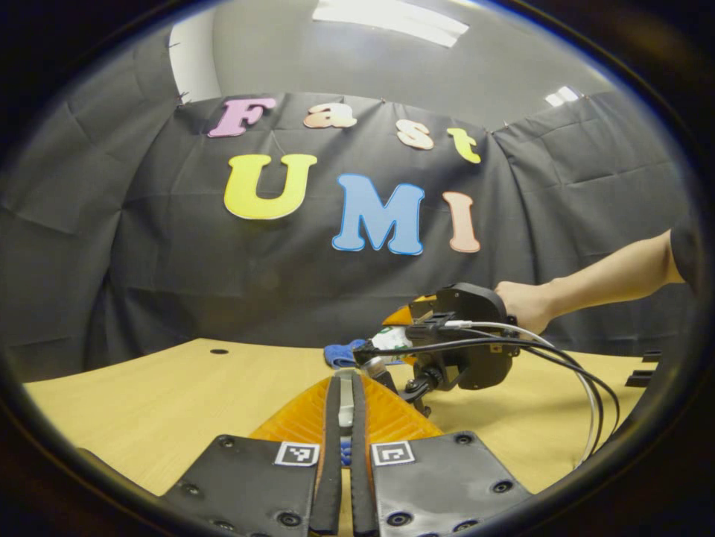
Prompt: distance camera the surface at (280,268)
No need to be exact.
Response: 79 cm

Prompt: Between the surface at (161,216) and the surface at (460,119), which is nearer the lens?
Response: the surface at (161,216)

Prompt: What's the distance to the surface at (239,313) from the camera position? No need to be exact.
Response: 75 cm

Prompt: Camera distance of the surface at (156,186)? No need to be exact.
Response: 70 cm

